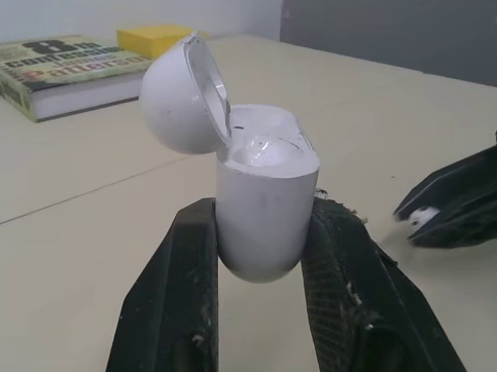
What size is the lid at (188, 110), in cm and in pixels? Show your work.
Physical size: about 2.1 cm
Endpoints: (164, 53), (206, 152)
Apparent size = sqrt((206 - 164)^2 + (152 - 53)^2) = 108 px
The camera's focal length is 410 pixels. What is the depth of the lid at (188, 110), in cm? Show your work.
Distance = focal length * physical size / apparent size = 410 * 2.1 / 108 = 8.0 cm
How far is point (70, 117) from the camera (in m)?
0.414
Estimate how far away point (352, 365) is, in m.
0.062
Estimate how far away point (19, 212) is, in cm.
26.2
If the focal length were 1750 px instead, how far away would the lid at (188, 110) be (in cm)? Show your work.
Distance = focal length * physical size / apparent size = 1750 * 2.1 / 108 = 34.0 cm
